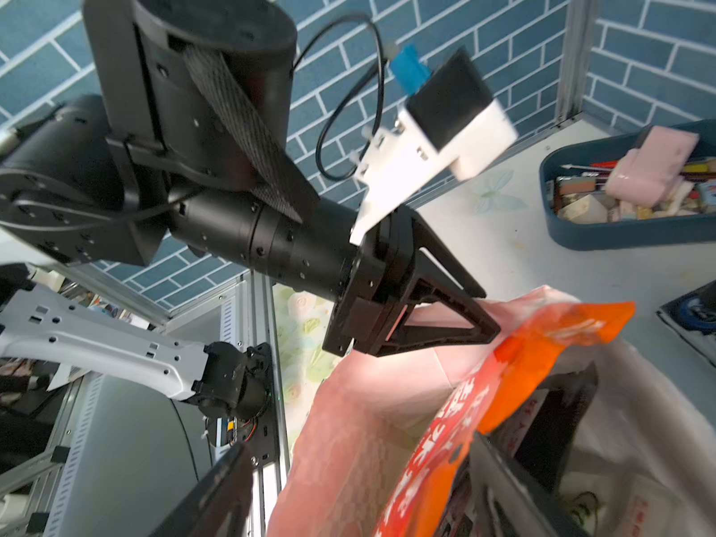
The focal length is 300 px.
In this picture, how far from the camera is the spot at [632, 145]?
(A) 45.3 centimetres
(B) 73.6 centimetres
A
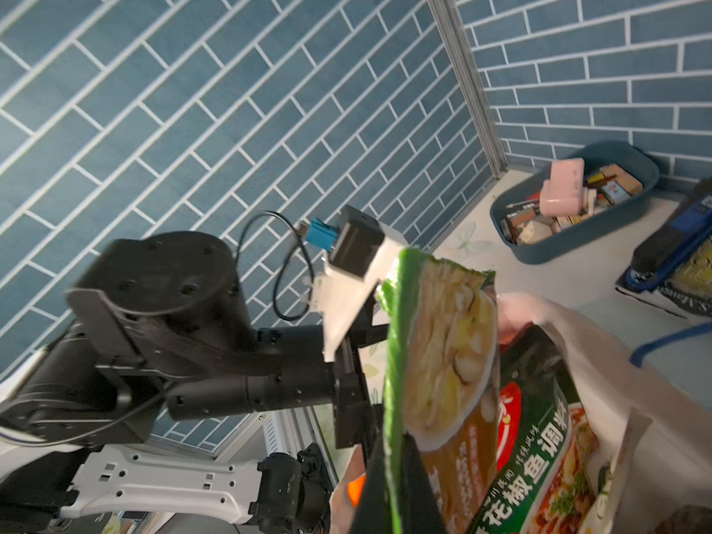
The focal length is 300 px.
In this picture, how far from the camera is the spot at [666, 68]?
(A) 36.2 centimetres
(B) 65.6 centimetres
A
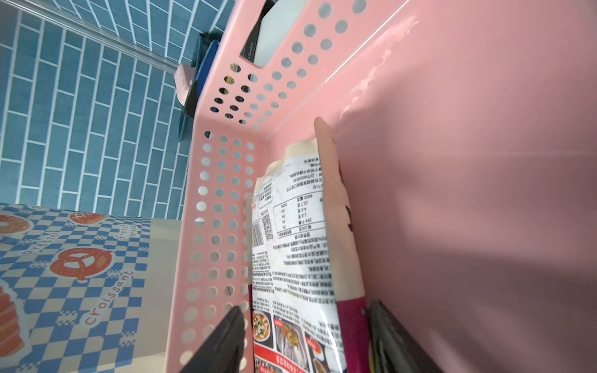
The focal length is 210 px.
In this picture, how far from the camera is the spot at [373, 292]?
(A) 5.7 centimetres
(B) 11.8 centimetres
B
